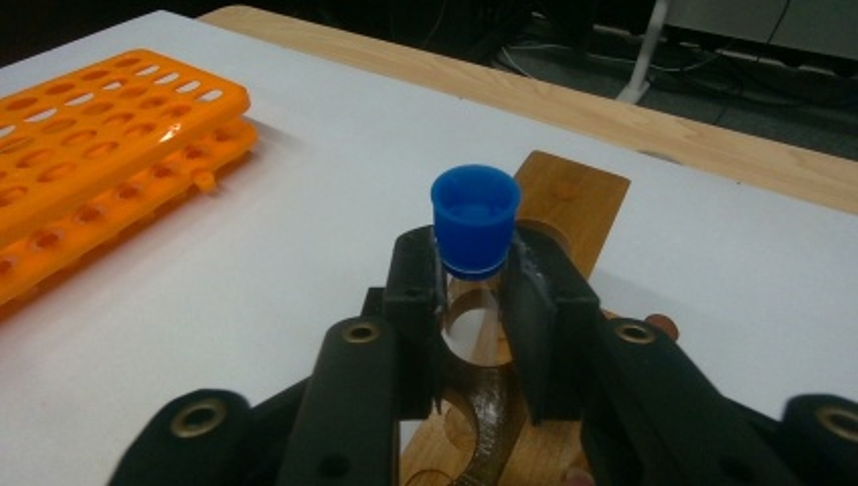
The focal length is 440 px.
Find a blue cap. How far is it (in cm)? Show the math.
Location: (474, 191)
Edge pixels: (475, 165), (475, 278)
Apparent size = 278 − 165 = 113 px
Actual size ≈ 2.0 cm
Distance = focal length × actual size / apparent size = 440 × 2.0 / 113 = 7.8 cm
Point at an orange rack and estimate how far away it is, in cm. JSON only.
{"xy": [120, 134], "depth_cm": 24.0}
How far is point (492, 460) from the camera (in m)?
0.07
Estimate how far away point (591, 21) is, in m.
1.44
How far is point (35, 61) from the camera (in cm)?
41.6
